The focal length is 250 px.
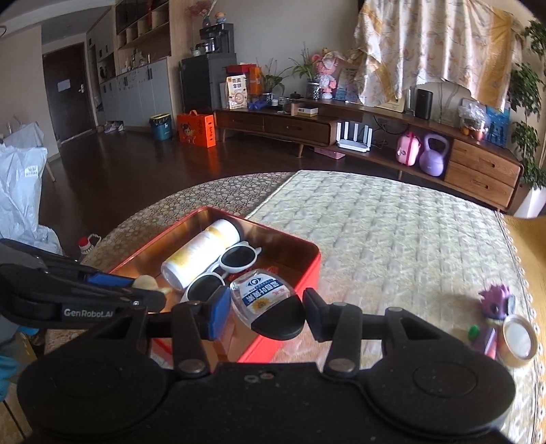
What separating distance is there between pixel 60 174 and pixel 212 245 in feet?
10.517

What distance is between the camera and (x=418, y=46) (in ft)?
3.524

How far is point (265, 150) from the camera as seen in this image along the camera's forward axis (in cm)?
206.3

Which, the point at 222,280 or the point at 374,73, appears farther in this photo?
the point at 374,73

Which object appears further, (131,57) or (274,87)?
(131,57)

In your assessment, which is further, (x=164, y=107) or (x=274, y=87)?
(x=164, y=107)

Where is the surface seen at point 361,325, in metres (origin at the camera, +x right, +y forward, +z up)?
(0.031, 0.077, -0.031)

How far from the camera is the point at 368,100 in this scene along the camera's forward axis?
5.019 feet

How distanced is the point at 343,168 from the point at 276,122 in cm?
61.5

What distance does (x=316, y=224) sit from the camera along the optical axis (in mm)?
410

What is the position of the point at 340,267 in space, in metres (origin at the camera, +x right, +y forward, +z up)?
(0.096, 0.328, -0.046)

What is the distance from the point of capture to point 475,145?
105.1 centimetres

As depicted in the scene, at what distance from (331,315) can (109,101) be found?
4.835 metres

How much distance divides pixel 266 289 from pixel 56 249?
3.130ft

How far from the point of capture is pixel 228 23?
181.3 centimetres

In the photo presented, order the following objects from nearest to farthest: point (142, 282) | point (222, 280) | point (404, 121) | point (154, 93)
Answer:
1. point (142, 282)
2. point (222, 280)
3. point (404, 121)
4. point (154, 93)

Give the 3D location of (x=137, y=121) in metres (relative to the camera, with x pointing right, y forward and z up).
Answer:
(-1.843, 3.018, 1.585)

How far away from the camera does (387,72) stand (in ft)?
4.335

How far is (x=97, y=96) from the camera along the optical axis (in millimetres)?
3521

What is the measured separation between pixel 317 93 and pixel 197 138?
3.935ft

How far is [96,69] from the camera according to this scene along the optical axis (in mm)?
3210

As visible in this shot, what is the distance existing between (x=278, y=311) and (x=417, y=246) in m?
0.327

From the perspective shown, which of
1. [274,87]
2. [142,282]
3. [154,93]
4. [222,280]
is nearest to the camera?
[142,282]
